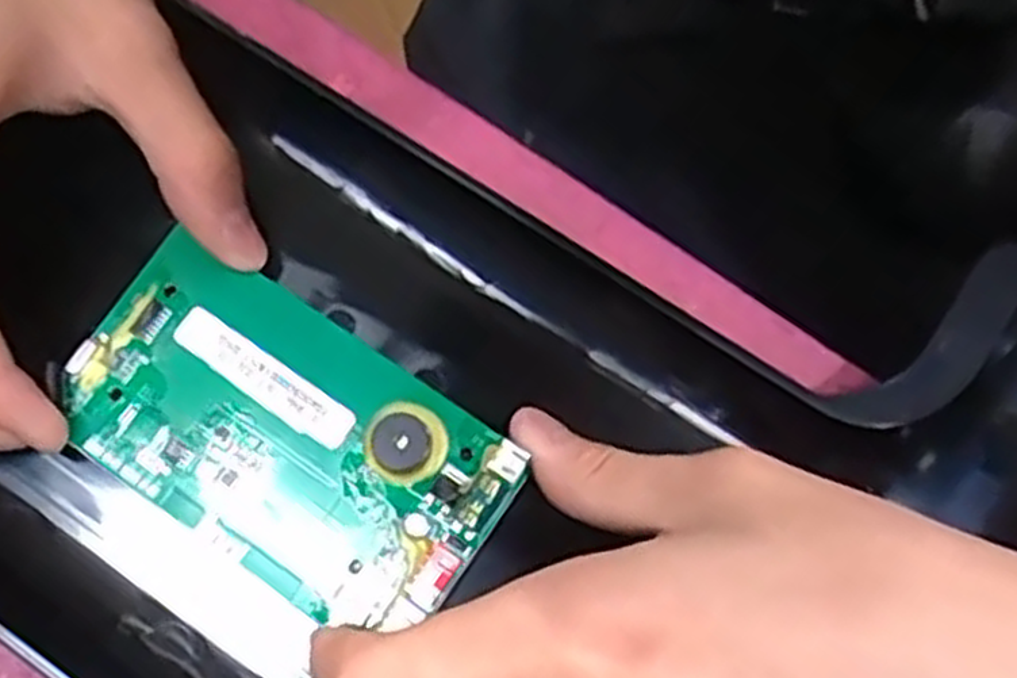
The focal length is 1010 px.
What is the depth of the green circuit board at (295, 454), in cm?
24.0
